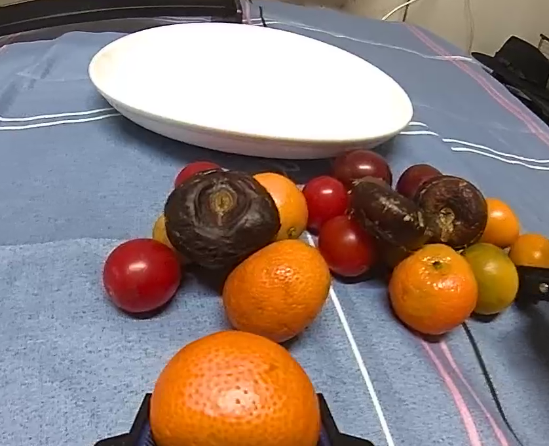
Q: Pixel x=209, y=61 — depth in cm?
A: 37.4 cm
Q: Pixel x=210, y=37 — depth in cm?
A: 38.8 cm
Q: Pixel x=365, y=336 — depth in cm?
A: 17.5 cm
